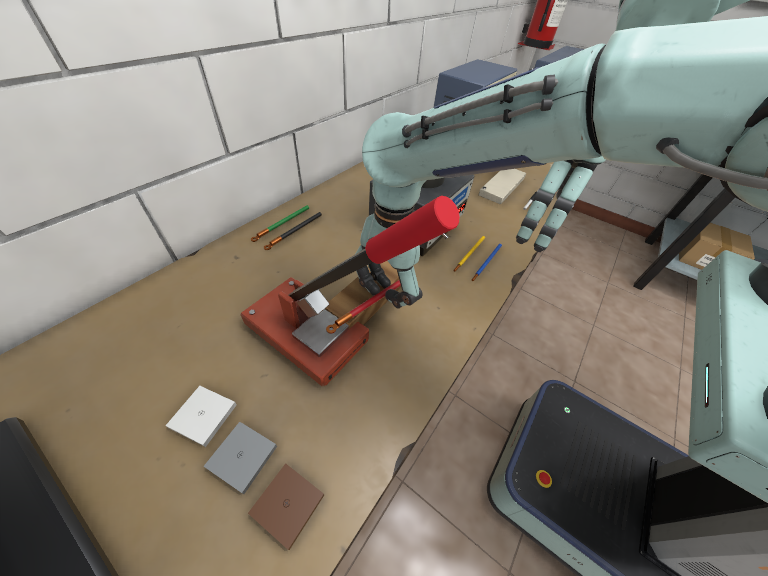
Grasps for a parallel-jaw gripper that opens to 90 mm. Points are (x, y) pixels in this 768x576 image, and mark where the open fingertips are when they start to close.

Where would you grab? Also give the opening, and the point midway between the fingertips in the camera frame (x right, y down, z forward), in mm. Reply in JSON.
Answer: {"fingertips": [[220, 485], [260, 430]], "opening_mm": 85, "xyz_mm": [-216, 256, 479]}

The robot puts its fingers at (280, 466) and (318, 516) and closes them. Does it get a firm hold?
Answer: Yes

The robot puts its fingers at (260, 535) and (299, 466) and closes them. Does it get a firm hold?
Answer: Yes

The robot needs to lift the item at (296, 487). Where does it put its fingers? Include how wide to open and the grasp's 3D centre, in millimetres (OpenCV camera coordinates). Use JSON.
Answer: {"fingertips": [[264, 484], [312, 525]], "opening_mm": 90, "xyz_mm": [-135, 304, 442]}

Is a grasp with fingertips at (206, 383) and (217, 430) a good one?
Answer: No

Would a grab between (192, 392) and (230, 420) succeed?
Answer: Yes

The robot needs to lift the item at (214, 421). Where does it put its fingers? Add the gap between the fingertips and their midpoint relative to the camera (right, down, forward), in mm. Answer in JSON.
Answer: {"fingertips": [[179, 441], [223, 392]], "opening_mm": 89, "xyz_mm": [-296, 209, 514]}

